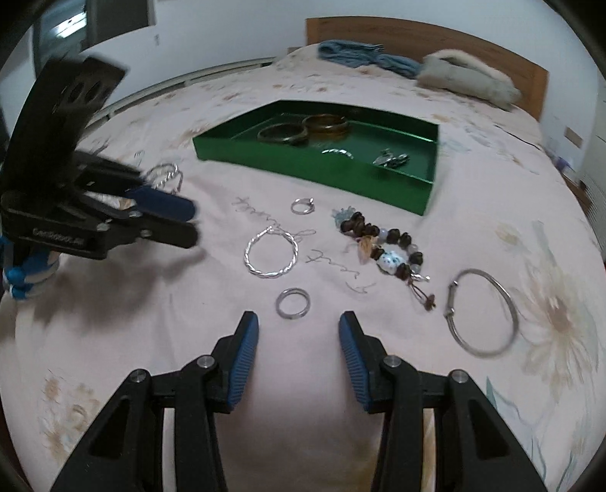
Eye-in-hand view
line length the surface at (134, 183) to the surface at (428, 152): 13.5 in
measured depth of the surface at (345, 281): 5.7 in
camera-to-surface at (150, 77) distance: 42.8 in
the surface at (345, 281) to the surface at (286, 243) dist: 2.0 in
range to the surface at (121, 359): 4.2 in
